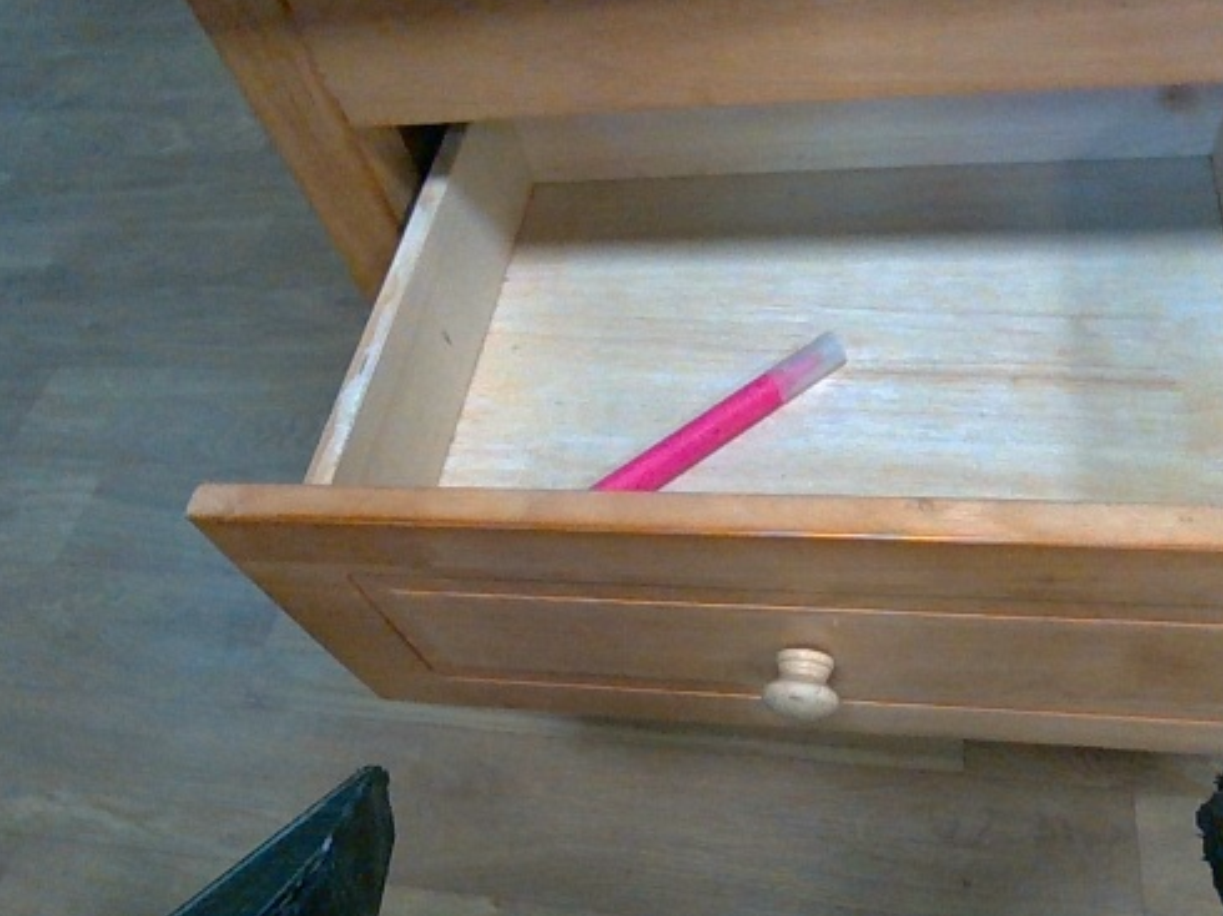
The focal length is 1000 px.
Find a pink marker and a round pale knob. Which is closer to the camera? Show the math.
Pink marker: at (685, 448), depth ~ 40.1 cm
Round pale knob: at (802, 697), depth ~ 30.8 cm
Compare the depths: 30.8 < 40.1
Closer: round pale knob
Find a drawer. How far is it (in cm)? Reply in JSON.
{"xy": [1179, 590], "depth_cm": 26.0}
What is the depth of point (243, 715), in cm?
71.9
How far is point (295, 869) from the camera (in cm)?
8.1
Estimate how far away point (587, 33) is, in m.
0.328
